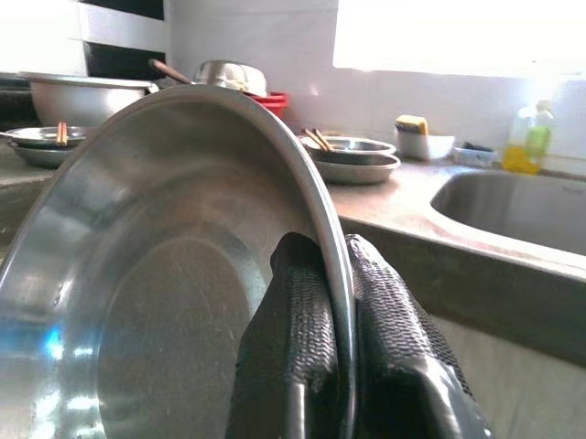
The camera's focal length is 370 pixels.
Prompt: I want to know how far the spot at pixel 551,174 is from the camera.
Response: approximately 78.2 cm

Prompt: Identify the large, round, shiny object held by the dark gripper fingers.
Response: It is a metal bowl or basin.

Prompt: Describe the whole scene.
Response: A gripper with dark, textured fingers holds the rim of a large metal bowl in a kitchen. Behind it, a counter holds more metal dishes and pots, some with chopsticks resting on them, plus a red container. A sink is on the right, with a clear bottle of yellow liquid behind it and a bright window above.

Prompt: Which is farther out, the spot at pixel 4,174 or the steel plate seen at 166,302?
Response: the spot at pixel 4,174

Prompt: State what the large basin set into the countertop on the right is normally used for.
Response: It is a sink, normally used for washing dishes and rinsing things with water.

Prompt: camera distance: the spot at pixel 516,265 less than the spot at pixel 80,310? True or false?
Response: false

